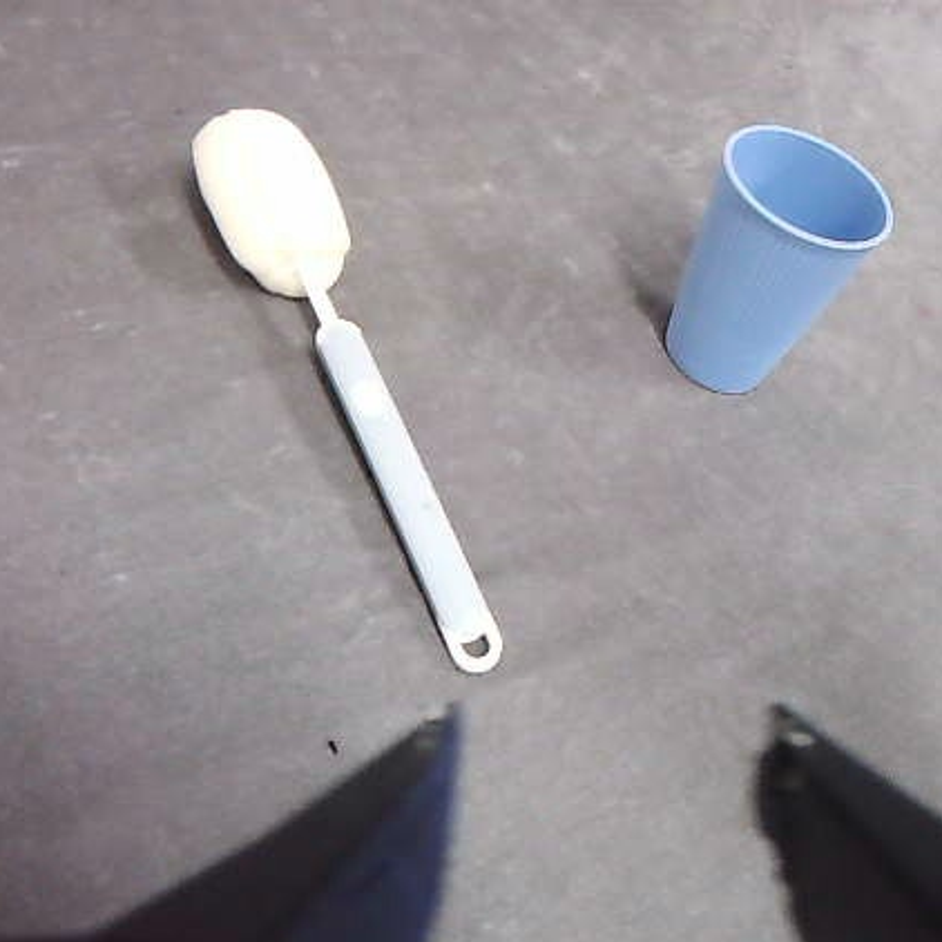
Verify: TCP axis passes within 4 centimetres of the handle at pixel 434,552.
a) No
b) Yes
a
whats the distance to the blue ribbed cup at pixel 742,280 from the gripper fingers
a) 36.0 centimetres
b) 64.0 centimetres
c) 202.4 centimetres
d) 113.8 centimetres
a
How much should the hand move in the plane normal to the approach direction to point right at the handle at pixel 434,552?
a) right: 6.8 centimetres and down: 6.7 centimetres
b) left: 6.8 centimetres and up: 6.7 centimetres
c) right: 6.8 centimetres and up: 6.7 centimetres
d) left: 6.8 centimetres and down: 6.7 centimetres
d
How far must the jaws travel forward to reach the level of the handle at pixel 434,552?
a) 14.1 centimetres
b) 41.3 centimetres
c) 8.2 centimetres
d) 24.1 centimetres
d
